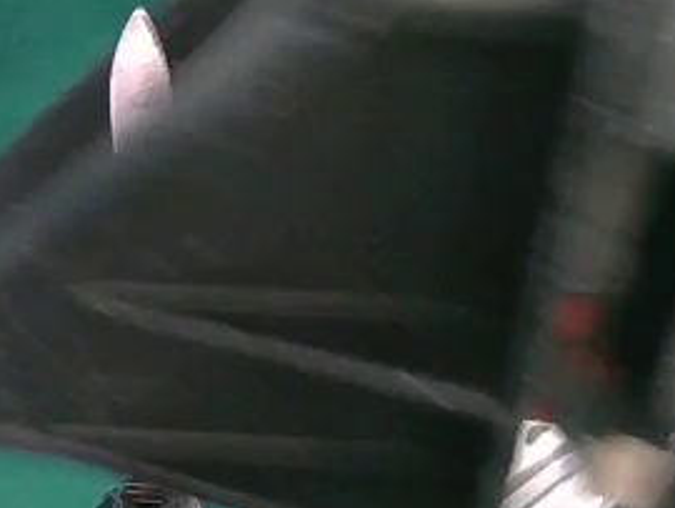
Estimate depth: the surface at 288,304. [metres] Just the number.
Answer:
0.105
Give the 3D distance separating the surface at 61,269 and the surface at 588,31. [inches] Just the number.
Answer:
2.3
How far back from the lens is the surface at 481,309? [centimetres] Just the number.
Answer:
10.1
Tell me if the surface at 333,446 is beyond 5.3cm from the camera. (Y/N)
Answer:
Y.
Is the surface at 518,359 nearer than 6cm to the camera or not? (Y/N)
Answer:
N.
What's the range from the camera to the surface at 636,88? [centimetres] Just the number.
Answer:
8.7
